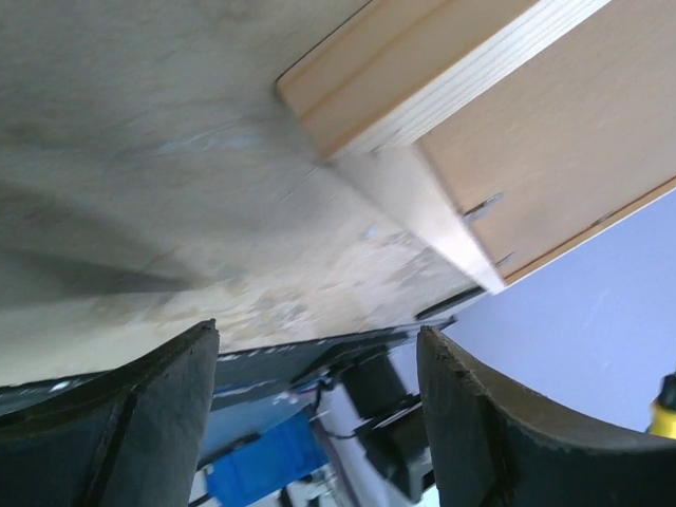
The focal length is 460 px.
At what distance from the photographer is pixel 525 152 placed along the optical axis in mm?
158

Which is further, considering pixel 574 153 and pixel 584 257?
pixel 584 257

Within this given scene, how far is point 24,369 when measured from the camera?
0.469 ft

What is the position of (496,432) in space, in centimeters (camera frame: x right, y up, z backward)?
(2.6, -2.9, -7.3)

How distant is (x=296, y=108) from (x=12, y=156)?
47 mm

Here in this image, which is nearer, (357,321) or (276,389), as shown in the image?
(357,321)

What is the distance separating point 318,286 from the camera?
0.710 feet

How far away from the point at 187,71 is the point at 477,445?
3.24 inches

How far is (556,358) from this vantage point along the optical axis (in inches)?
26.81

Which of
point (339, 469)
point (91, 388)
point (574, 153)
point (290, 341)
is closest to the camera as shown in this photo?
point (91, 388)

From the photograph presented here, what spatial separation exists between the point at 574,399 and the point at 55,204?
2.433 ft

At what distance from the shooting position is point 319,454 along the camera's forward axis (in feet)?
2.784

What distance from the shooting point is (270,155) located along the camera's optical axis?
106mm

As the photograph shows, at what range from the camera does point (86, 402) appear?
80 mm

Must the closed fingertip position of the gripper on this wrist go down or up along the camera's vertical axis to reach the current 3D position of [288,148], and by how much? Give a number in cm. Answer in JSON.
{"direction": "up", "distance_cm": 5.0}

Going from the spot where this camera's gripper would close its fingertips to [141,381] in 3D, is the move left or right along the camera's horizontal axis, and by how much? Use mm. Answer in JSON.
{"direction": "left", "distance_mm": 33}

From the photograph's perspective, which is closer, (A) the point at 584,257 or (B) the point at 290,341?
(B) the point at 290,341

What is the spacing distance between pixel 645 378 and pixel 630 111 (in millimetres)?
603

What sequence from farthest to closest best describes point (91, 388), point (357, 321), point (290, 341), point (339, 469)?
point (339, 469)
point (357, 321)
point (290, 341)
point (91, 388)

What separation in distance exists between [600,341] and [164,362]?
27.79 inches

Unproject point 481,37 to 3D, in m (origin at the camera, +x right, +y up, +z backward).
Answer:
(0.022, 0.034, -0.071)

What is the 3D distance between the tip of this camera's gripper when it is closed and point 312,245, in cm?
3.4

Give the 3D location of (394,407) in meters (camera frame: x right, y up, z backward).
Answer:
(0.058, -0.159, -0.466)

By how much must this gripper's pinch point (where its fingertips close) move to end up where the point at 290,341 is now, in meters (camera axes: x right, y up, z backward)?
(-0.024, -0.033, -0.152)

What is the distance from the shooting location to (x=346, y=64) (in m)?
0.080

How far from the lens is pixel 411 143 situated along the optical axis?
8.9cm

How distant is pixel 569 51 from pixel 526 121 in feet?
0.086
